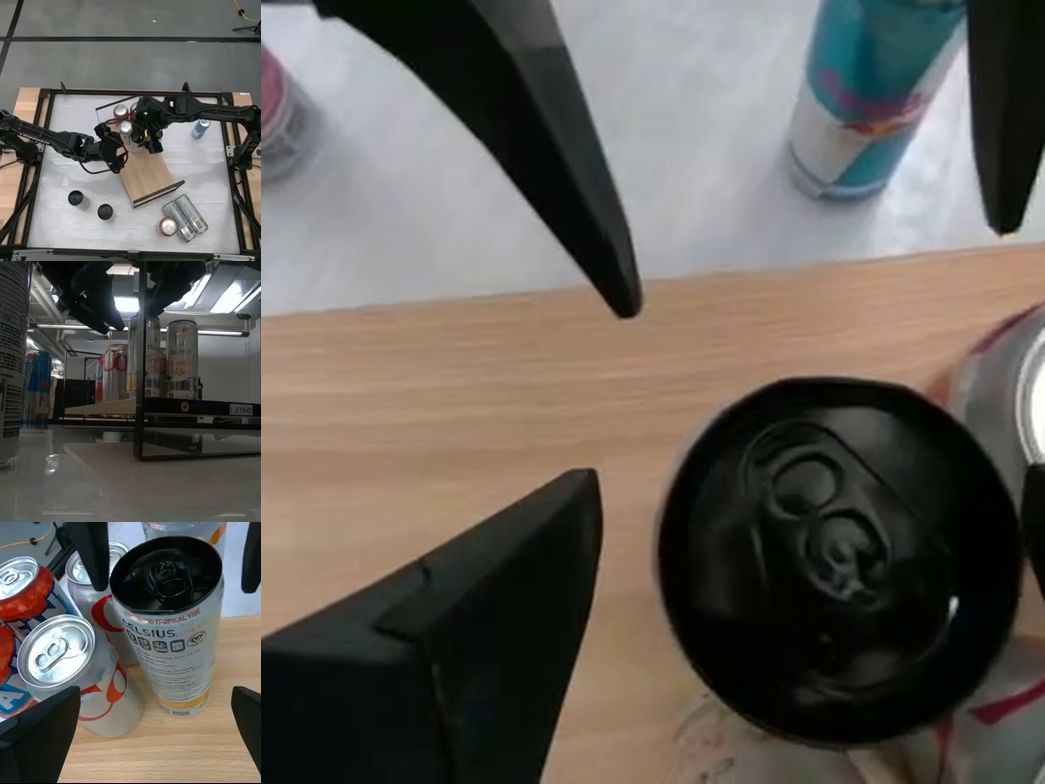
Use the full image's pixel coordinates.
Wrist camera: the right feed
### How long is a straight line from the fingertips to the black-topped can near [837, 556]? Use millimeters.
approximately 8 millimeters

